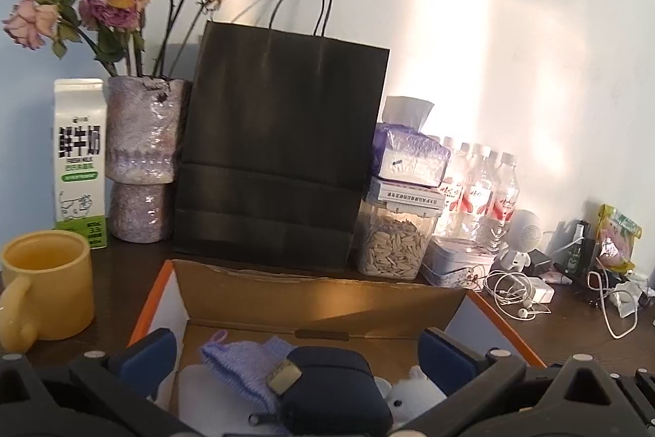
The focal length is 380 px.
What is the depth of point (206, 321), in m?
0.374
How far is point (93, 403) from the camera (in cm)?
7.2
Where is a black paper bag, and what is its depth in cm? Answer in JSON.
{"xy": [281, 115], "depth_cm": 48.8}
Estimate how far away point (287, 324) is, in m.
0.388
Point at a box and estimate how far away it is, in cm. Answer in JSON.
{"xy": [78, 147], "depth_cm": 41.9}
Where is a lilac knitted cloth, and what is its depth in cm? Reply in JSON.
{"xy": [245, 365], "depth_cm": 24.4}
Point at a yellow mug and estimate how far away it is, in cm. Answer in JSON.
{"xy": [47, 298], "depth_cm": 28.0}
